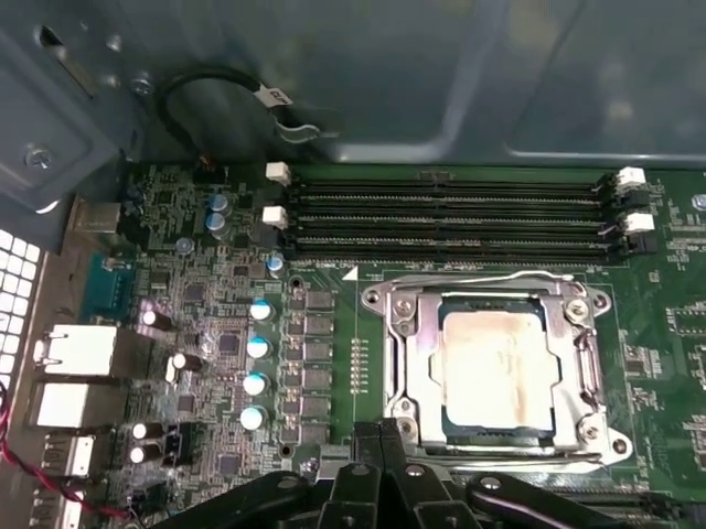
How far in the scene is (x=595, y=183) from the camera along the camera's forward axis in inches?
7.58

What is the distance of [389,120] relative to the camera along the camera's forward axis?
178mm

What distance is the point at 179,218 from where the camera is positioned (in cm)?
19.4

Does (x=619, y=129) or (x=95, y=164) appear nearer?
(x=95, y=164)

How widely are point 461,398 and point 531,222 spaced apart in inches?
3.26

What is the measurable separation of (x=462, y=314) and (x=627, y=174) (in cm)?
8.9

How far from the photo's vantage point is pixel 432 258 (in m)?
0.186

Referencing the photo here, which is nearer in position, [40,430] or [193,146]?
[40,430]

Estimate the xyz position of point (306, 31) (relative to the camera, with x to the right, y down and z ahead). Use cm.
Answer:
(-1.4, -7.4, 13.5)

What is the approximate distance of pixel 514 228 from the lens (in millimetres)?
187

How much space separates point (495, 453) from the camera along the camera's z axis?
162 mm

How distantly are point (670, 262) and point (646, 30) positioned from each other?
3.99 inches

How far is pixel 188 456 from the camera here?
0.164 metres

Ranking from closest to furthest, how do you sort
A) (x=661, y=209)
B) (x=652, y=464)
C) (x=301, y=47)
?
(x=301, y=47) → (x=652, y=464) → (x=661, y=209)

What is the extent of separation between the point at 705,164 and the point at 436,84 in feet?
0.448

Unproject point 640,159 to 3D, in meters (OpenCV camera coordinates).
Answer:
(0.129, -0.049, 0.193)

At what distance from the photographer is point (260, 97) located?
161 mm

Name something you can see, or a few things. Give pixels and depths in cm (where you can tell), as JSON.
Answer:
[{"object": "cpu cover", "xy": [584, 365], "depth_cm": 16.8}, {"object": "thin wire locking lever", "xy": [519, 276]}]
